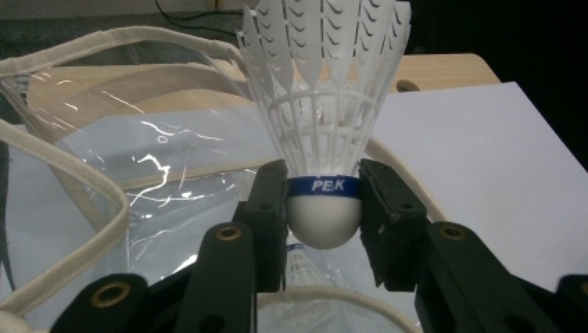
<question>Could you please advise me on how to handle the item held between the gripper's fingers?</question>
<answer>Grip the firm base gently, avoiding the skirt.</answer>
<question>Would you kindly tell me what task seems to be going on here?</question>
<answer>The gripper seems to be moving a shuttlecock into or out of a clear bag.</answer>
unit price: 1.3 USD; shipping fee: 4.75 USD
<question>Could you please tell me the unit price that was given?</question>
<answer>1.3 USD</answer>
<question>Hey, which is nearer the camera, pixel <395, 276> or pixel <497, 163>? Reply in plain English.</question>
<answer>Pixel <395, 276>, it seems.</answer>
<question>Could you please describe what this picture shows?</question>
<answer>A black gripper holds a white shuttlecock with a blue band above a clear plastic bag with cream trim, with white paper and a wooden surface behind.</answer>
